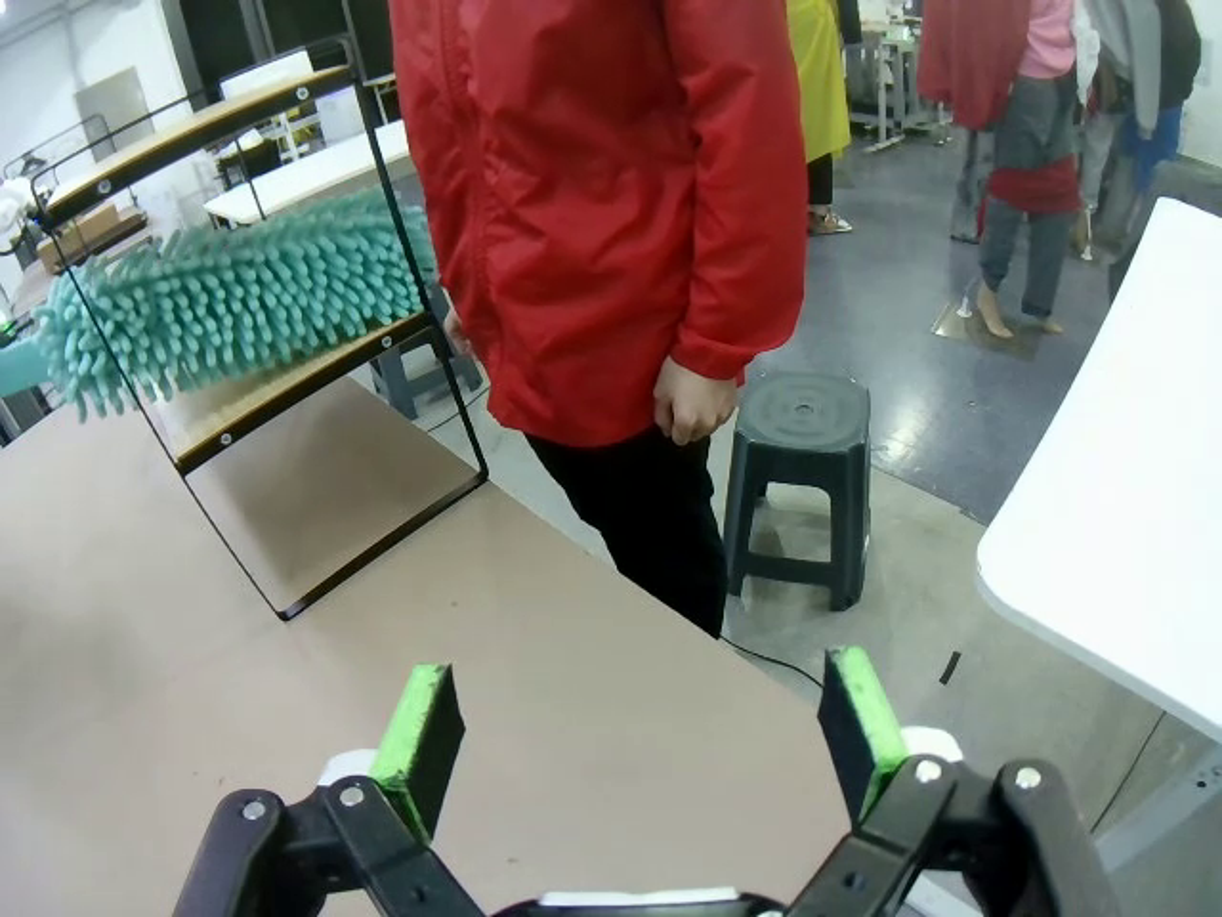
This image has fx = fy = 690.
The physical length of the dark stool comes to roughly four hundred forty-two millimetres.
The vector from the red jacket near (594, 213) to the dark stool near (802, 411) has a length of eight hundred fifty-three millimetres.
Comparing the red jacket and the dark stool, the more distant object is the dark stool.
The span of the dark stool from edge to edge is two hundred eighty-four millimetres.
